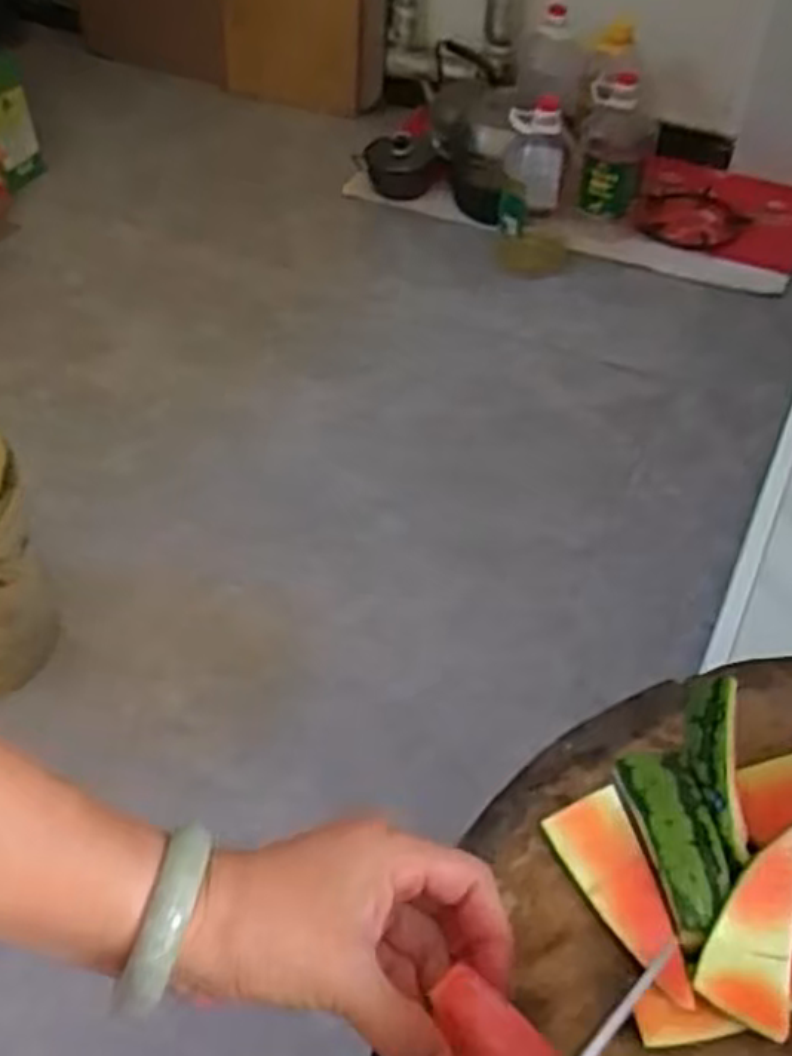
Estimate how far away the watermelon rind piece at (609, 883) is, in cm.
44.5
